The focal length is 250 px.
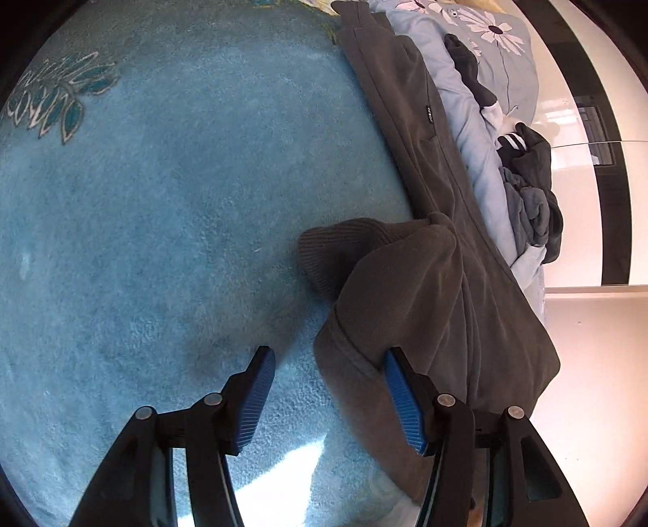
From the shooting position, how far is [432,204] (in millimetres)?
202

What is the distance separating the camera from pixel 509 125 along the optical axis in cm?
31.3

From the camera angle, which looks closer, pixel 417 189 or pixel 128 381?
pixel 128 381

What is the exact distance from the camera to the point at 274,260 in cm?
12.1

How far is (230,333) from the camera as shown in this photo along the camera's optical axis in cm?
10.5

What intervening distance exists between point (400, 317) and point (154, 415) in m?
0.109

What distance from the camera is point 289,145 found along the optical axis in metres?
0.127

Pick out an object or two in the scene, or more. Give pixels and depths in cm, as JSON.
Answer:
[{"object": "blanket", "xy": [154, 227], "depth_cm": 8.4}]

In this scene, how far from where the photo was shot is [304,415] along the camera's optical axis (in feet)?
0.423

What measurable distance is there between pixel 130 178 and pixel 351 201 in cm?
13.0

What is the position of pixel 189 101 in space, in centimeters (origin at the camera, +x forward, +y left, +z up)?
(8.8, 7.1, 9.5)

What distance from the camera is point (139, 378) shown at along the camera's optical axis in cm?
7.7

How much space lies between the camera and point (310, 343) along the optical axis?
13.3 centimetres

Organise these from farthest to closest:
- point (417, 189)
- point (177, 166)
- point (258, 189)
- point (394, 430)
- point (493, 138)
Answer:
1. point (493, 138)
2. point (417, 189)
3. point (394, 430)
4. point (258, 189)
5. point (177, 166)

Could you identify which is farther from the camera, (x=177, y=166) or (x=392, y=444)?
(x=392, y=444)

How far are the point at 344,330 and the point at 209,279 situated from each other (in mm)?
63

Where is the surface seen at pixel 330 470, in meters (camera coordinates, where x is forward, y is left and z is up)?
(0.139, -0.002, -0.129)

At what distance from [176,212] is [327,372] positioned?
10.2cm
